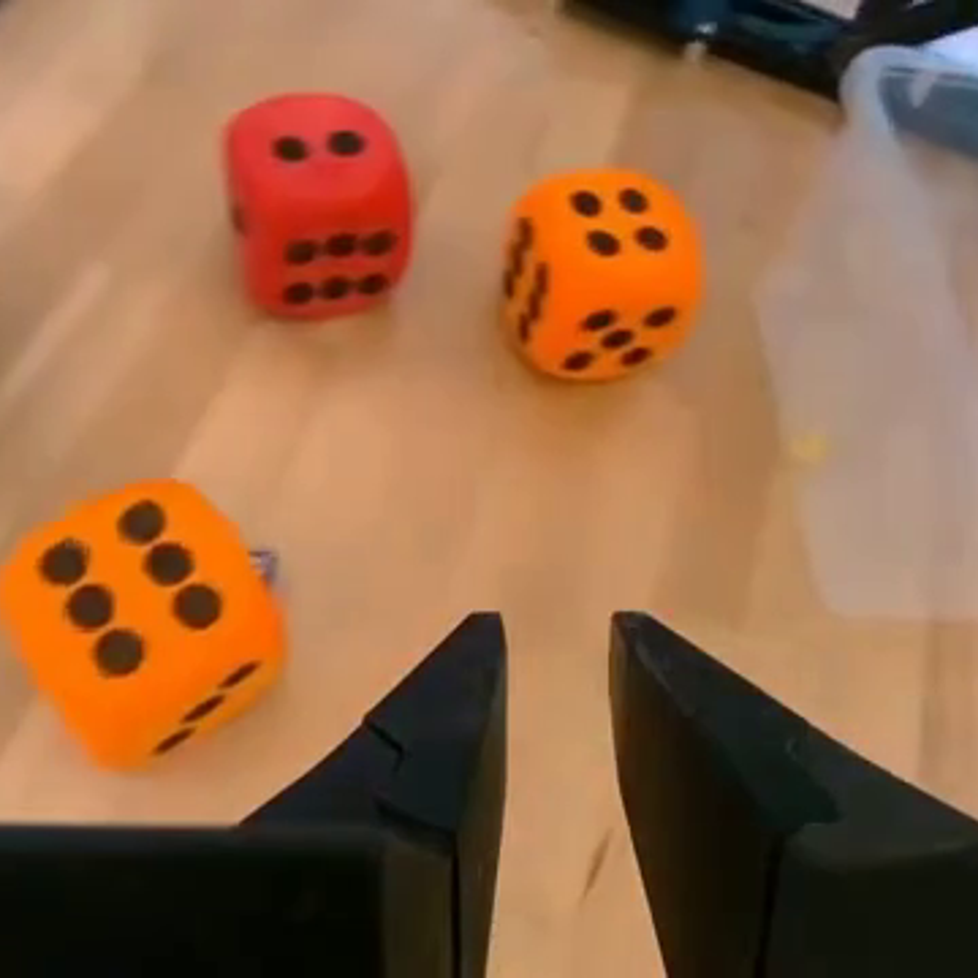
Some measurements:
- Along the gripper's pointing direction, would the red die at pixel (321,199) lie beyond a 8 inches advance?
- Yes.
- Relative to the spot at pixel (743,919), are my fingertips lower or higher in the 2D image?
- The fingertips are higher in the 2D image.
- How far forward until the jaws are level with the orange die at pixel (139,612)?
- Roughly 7.3 inches ahead of the tips.
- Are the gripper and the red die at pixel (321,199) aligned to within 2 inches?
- No.
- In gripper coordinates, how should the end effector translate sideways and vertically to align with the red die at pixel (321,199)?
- You'd move 3.2 inches left and 1.9 inches up.
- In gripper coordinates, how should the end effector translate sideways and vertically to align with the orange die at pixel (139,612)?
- Go 5.0 inches left and 3.6 inches down.
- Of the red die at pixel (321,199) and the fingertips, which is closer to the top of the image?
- The red die at pixel (321,199) is closer to the top edge than the fingertips.
